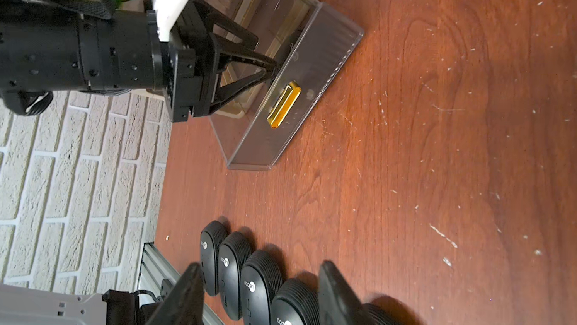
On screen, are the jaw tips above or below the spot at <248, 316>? above
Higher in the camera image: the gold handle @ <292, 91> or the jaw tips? the gold handle @ <292, 91>
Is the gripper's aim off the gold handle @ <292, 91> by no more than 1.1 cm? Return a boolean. false
